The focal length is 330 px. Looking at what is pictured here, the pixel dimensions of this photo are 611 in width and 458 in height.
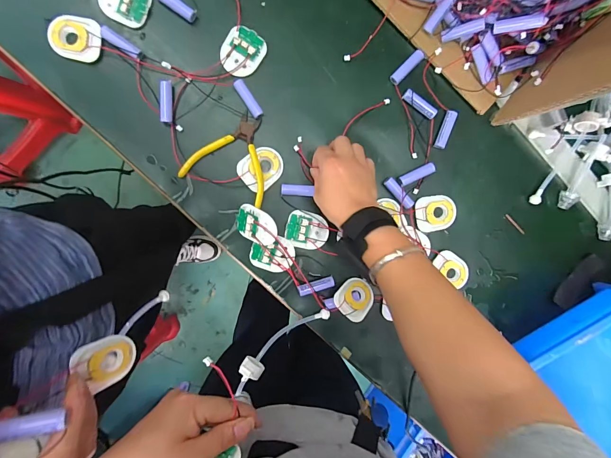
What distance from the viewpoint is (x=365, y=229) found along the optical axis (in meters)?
0.333

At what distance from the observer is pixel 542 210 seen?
0.482 meters

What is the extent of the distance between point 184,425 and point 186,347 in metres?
1.122

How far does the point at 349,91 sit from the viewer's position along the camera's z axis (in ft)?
1.444

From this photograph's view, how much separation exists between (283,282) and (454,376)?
254 millimetres

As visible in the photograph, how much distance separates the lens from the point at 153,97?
414 millimetres

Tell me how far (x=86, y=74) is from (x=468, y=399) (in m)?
0.525

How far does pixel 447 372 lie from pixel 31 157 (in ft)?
4.230

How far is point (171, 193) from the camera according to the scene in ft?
1.411

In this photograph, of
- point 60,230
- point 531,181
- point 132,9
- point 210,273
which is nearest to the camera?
point 60,230

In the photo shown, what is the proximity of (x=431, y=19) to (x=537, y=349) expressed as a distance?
0.456m

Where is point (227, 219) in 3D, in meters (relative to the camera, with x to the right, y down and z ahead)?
(-0.105, -0.012, 0.439)

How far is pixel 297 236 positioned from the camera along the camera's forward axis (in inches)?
17.42

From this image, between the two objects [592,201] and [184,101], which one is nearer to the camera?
[184,101]

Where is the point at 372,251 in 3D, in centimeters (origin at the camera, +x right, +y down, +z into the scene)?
(6.7, 2.3, 33.0)

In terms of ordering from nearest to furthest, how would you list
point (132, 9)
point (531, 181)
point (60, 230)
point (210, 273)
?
point (60, 230), point (132, 9), point (531, 181), point (210, 273)

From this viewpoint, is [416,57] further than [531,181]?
No

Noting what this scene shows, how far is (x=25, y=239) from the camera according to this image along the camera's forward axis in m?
0.312

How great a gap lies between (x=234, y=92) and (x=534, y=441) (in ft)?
1.469

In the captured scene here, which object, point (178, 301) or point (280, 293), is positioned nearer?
point (280, 293)

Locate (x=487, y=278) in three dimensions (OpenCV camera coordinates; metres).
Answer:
(0.274, 0.075, 0.494)

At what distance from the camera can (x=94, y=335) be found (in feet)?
1.095

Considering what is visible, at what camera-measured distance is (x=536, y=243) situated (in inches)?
19.43
